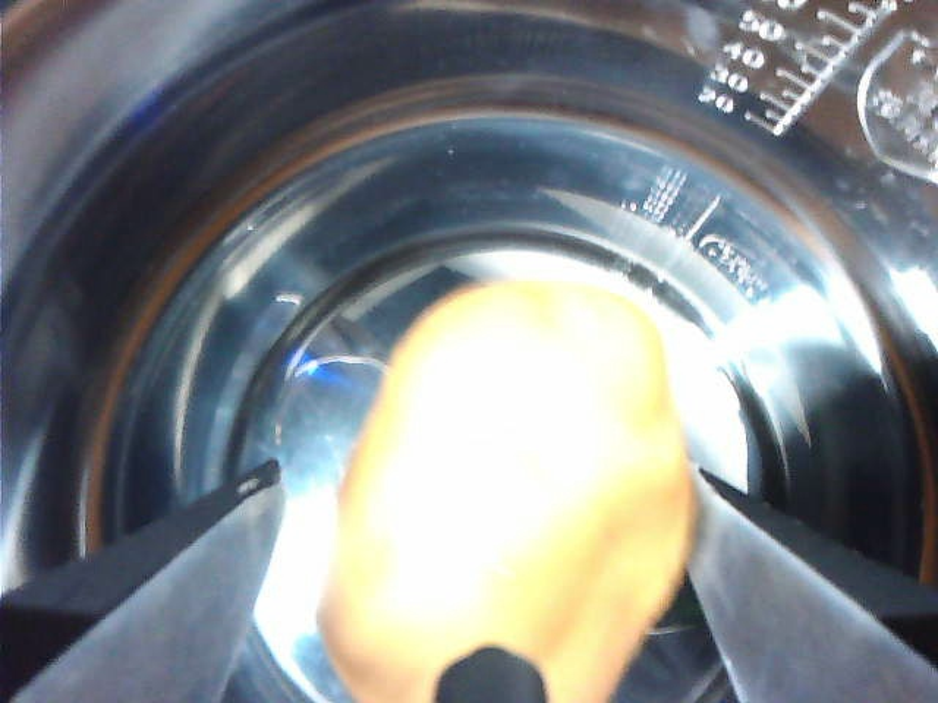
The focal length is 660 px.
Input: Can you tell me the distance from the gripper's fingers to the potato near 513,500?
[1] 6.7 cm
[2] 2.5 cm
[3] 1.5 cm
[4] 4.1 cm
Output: 4
